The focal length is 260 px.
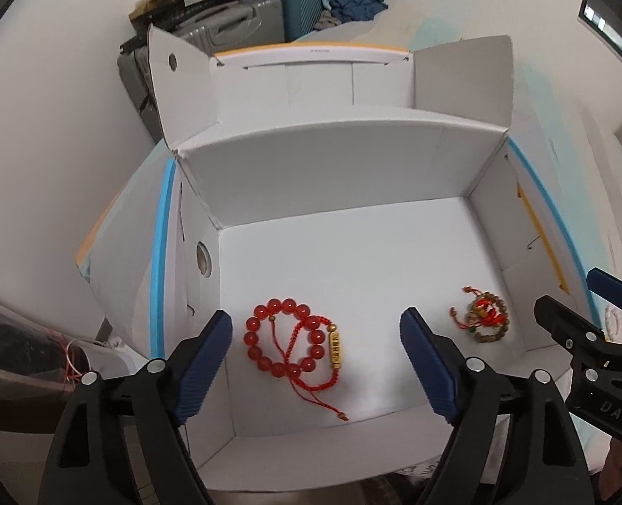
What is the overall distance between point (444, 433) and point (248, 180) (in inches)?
9.95

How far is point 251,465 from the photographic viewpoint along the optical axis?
12.3cm

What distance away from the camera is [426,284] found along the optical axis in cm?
25.5

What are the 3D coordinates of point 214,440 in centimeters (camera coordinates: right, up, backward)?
(-7.3, -14.2, -14.8)

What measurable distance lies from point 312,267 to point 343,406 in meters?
0.14

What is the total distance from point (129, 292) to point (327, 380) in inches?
10.10

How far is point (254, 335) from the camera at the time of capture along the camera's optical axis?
0.753 ft

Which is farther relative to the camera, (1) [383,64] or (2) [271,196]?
(1) [383,64]

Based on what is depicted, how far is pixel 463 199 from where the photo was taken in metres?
0.30

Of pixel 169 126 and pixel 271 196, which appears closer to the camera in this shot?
pixel 169 126

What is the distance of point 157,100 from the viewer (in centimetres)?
15.2

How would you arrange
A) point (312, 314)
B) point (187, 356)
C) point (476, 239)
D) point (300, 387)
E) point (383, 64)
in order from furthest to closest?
1. point (383, 64)
2. point (476, 239)
3. point (312, 314)
4. point (300, 387)
5. point (187, 356)

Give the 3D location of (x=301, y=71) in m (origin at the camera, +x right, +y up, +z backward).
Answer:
(-0.016, 0.284, -0.337)

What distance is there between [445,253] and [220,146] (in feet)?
0.84

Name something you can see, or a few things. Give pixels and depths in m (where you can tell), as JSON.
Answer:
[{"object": "open white box", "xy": [317, 174], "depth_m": 0.236}, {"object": "brown bracelet", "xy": [484, 314]}, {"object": "red bead bracelet", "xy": [284, 339]}]

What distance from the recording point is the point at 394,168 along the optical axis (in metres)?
0.24

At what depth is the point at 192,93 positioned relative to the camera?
23.0 cm

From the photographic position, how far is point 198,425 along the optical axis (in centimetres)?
13.5
